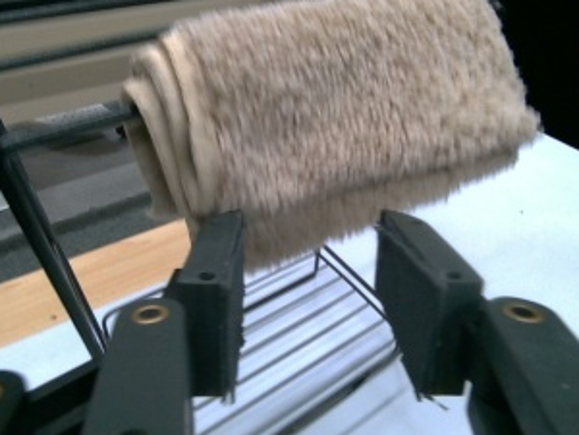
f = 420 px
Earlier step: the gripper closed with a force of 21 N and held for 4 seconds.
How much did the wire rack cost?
The photo doesn't show what the rack cost, so I can't tell.

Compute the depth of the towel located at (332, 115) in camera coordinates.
4.7 inches.

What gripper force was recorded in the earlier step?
21 N

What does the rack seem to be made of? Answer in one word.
Metal

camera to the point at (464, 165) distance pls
5.3 inches.

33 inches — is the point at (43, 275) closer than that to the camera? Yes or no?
Yes.

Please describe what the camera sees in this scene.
A fuzzy beige cloth is folded over a dark bar of a wire rack, with the two dark jaws of a gripper in front of it. Below is a wire shelf over a white surface, and a strip of light wood shows on the left.

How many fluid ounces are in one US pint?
There are 16 US fluid ounces in one US pint.

